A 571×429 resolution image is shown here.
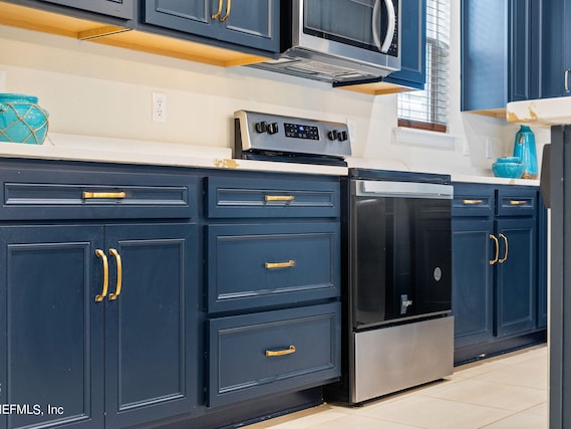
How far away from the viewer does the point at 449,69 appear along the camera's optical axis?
15.4 ft

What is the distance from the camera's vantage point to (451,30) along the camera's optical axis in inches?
184

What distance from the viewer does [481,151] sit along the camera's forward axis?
4.92 meters

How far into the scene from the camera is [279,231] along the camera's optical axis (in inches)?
108

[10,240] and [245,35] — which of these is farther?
[245,35]

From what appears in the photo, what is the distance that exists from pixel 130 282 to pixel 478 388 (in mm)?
1774

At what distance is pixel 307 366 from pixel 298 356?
2.7 inches

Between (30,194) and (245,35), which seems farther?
(245,35)

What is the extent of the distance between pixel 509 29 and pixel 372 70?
1570mm

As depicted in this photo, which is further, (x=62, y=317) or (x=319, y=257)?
(x=319, y=257)

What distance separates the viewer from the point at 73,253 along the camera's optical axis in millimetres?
2105

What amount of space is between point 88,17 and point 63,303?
0.90 metres

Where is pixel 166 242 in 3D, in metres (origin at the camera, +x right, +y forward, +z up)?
(-0.36, 2.35, -0.09)

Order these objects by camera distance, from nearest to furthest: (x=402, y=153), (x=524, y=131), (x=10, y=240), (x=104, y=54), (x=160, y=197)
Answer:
(x=10, y=240), (x=160, y=197), (x=104, y=54), (x=402, y=153), (x=524, y=131)

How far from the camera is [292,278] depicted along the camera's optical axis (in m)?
2.79

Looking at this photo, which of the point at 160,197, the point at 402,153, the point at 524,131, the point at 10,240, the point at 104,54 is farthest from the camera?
the point at 524,131

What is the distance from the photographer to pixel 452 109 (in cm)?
470

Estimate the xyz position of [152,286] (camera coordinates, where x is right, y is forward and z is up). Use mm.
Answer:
(-398, 2307, -216)

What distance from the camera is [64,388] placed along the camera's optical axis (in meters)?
2.09

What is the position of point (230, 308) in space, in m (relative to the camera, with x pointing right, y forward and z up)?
(-0.18, 2.56, -0.31)

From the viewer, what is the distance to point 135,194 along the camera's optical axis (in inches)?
89.5

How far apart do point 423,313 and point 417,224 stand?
0.38 metres

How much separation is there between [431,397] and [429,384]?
0.81 feet
